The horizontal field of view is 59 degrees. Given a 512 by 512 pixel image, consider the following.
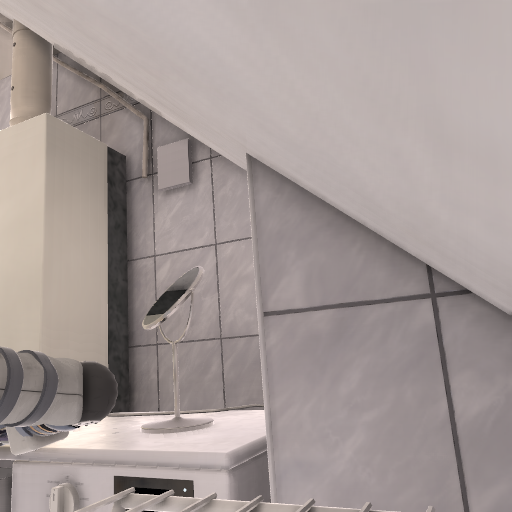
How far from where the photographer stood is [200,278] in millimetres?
864

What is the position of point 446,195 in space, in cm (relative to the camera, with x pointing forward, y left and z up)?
(17.3, -7.2, 2.3)

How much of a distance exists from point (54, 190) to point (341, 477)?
97.5cm

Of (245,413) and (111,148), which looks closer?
(245,413)

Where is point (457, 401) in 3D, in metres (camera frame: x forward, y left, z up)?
(0.456, -0.202, -0.146)

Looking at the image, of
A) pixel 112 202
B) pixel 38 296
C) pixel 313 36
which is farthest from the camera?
pixel 112 202

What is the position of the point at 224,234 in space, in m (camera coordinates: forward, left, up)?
(1.235, 0.085, 0.058)

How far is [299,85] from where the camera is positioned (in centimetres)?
15.7

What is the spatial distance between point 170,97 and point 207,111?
0.443 feet

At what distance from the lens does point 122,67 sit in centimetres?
56.4

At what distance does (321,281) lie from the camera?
0.537m

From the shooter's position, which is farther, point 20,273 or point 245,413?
point 20,273

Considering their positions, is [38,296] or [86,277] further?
[86,277]

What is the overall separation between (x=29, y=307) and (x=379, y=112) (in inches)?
43.78

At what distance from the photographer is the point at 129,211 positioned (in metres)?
1.392

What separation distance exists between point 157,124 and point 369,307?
109.3 centimetres

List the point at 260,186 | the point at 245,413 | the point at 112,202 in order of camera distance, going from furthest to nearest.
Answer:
the point at 112,202 → the point at 245,413 → the point at 260,186

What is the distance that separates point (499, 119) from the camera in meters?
0.092

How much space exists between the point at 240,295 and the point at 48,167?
22.84 inches

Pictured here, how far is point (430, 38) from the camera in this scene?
0.080 metres

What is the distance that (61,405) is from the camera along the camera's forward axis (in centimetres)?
44.1

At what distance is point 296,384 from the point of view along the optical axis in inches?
20.83

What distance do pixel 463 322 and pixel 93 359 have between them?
0.972m
